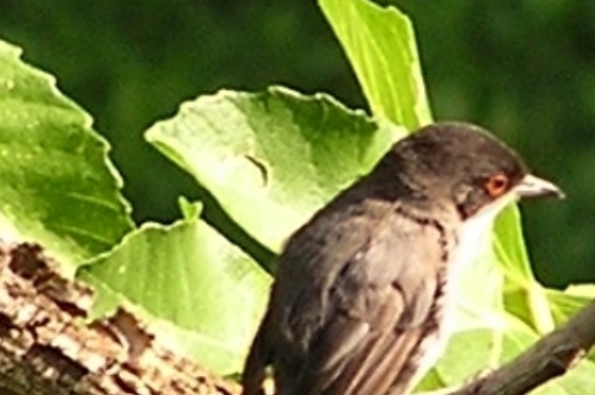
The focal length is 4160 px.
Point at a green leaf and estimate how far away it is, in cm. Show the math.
Pixel: (271, 154)
Edge pixels: (147, 138), (381, 155)
Size in pixels = √((381 − 147)² + (155 − 138)²) = 235 px
Actual size ≈ 5.4 cm
Distance = focal length × actual size / size in pixels = 4160 × 5.4 / 235 = 95.6 cm
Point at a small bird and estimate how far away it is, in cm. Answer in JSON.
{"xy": [358, 327], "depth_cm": 96.4}
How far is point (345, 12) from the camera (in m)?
0.969
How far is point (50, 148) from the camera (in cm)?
93.4
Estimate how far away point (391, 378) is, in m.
0.928
